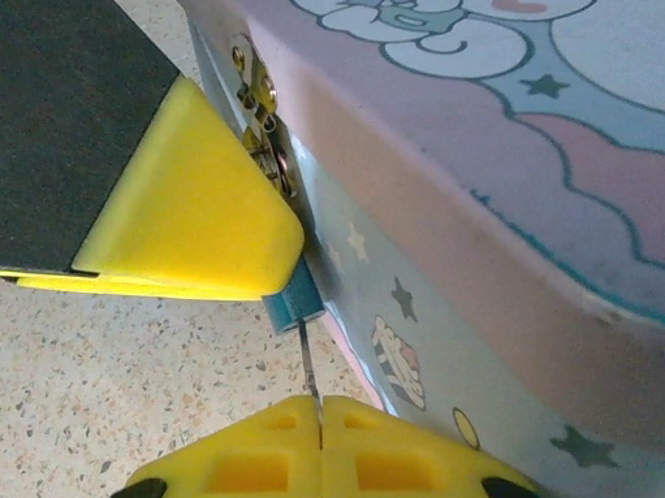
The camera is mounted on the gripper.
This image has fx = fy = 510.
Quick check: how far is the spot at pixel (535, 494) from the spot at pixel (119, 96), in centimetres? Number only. 8.0
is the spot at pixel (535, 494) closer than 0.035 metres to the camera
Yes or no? no
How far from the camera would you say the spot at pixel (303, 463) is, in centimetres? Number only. 6.9
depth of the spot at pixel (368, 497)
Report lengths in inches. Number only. 2.4
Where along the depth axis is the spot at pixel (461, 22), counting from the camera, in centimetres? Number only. 7.7
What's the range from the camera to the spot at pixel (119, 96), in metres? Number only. 0.077
